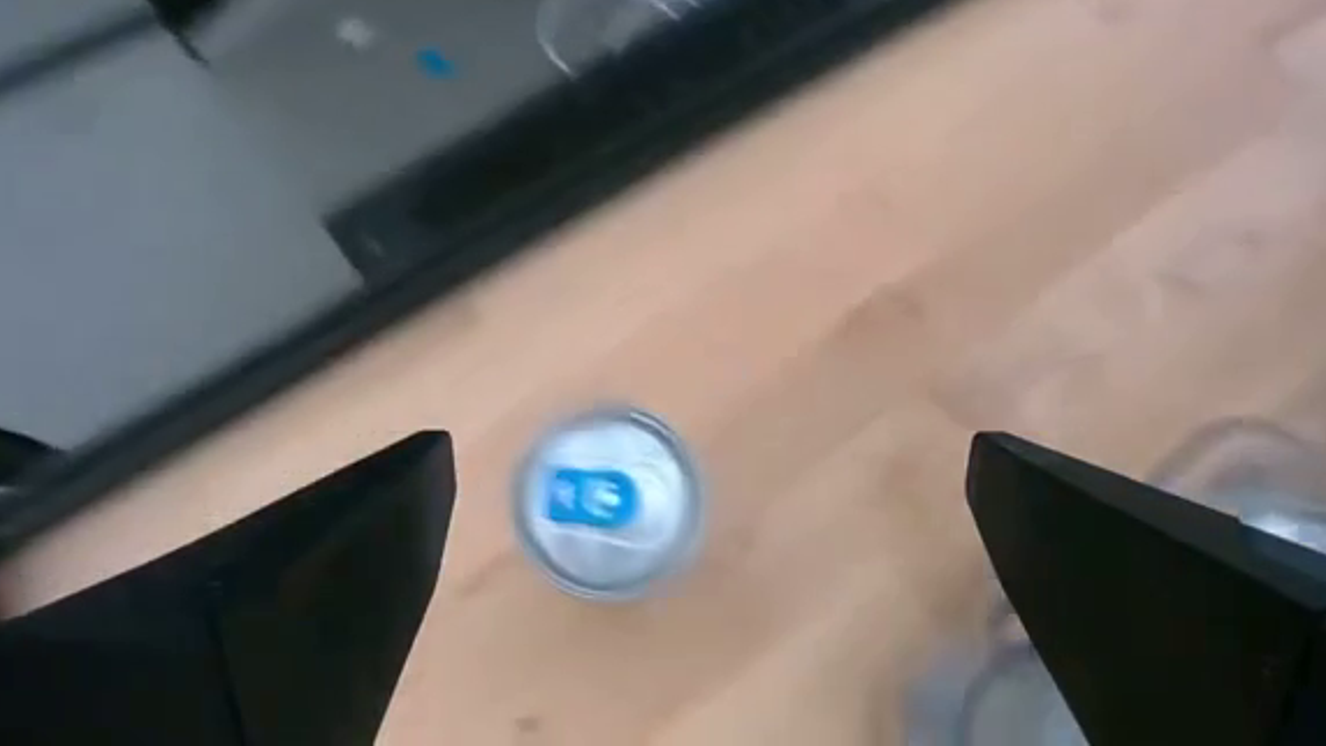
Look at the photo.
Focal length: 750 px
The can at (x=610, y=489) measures forty-nine millimetres across.
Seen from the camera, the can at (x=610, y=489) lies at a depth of one hundred ninety-six millimetres.
